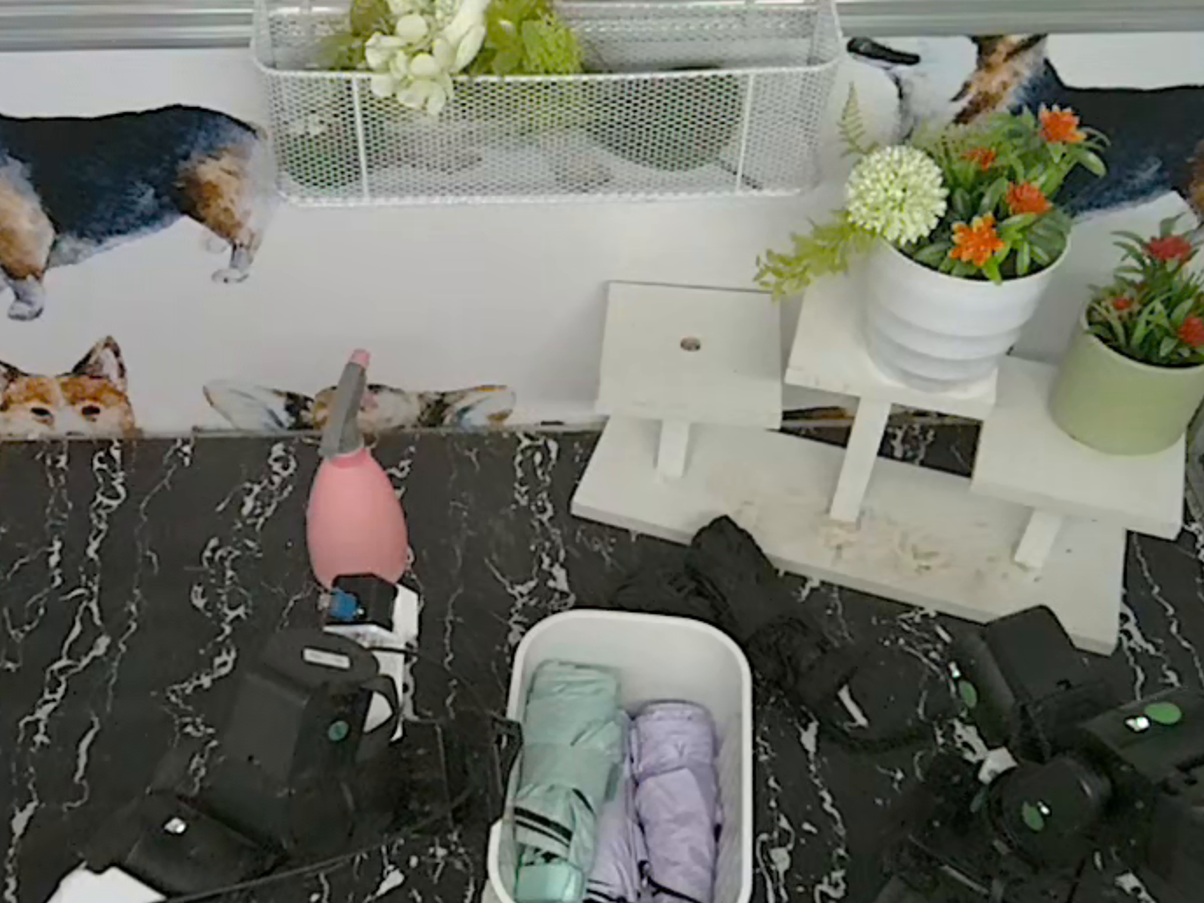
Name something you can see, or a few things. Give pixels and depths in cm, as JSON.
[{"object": "green pot red flowers", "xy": [1134, 366], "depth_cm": 93.1}]
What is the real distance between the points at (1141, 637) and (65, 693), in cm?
89.0
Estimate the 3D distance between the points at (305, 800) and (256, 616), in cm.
47.8
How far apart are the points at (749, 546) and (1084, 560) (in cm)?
29.6
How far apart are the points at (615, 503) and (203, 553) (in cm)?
36.8
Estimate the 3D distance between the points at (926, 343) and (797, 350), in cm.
10.5
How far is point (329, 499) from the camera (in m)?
1.07
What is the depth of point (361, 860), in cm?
96.6
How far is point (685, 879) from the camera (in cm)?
89.7
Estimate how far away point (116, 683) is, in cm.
107.0
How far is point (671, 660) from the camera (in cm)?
92.9
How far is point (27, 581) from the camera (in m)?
1.14
